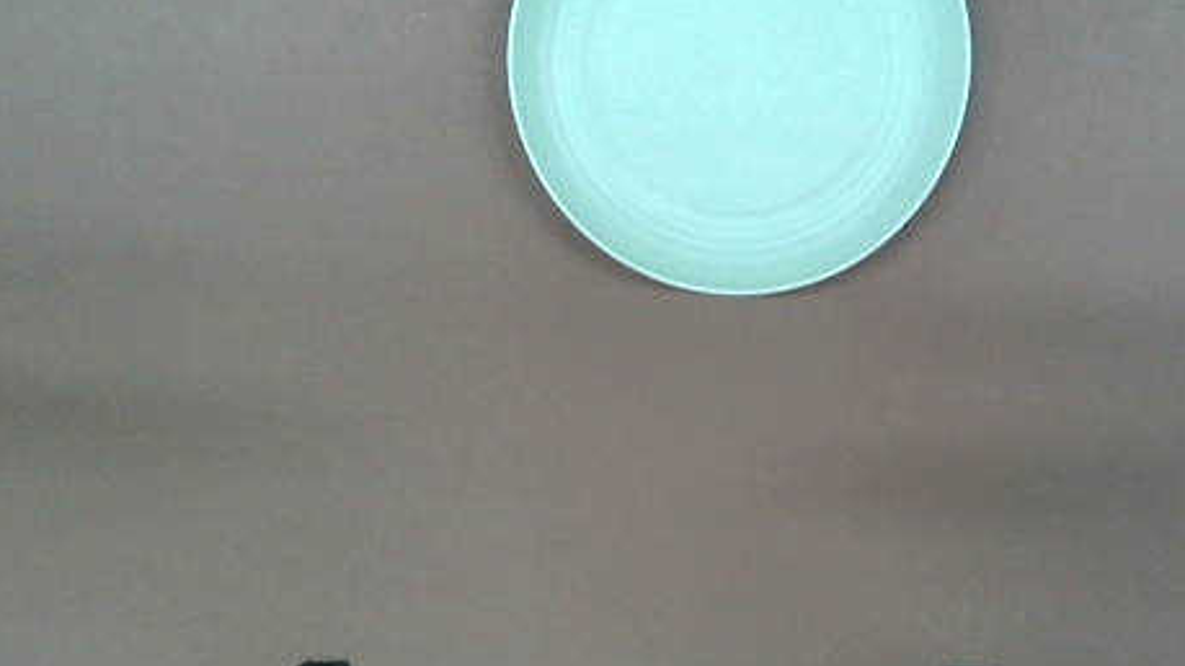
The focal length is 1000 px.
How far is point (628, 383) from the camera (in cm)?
54.8
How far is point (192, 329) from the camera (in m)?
0.538
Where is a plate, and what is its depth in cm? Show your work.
Location: (742, 63)
Edge pixels: (509, 56), (969, 56)
Span in the image = 969 − 509 = 460 px
Real span ≈ 22.6 cm
Depth = focal length × real span / span in the image = 1000 × 22.6 / 460 = 49.1 cm
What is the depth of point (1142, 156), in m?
0.521
